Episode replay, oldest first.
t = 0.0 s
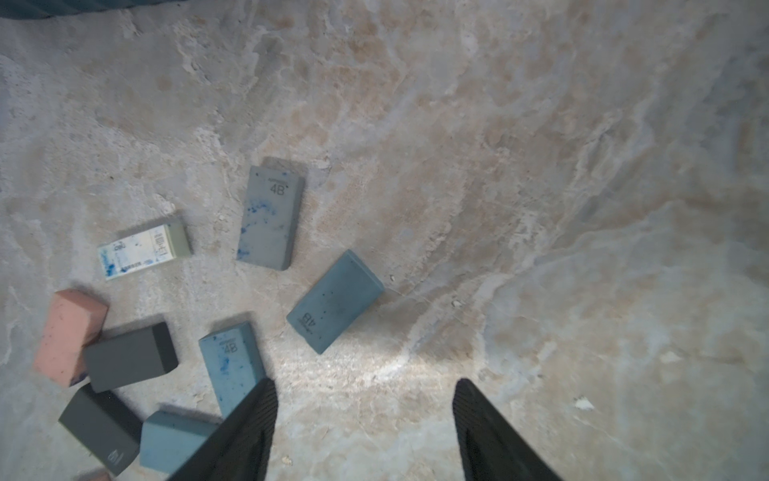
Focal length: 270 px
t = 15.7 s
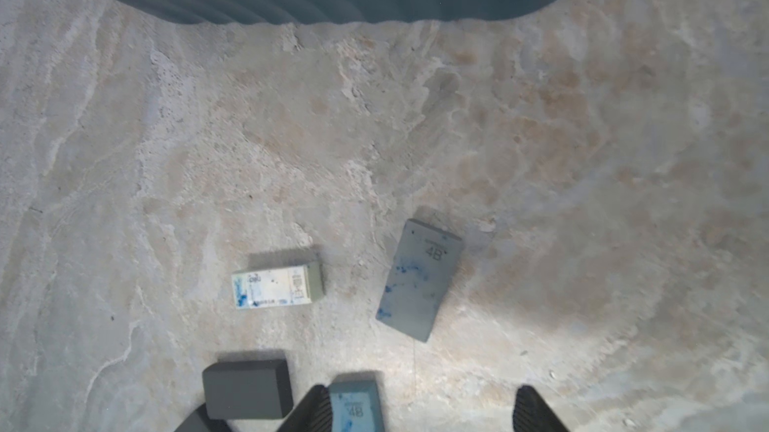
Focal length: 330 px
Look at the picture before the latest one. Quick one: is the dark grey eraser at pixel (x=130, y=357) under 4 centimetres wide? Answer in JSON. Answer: {"answer": true}
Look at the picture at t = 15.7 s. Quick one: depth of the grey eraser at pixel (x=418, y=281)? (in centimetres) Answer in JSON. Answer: {"answer_cm": 14}
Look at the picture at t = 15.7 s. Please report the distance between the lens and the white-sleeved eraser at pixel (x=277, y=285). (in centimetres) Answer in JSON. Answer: {"answer_cm": 15}
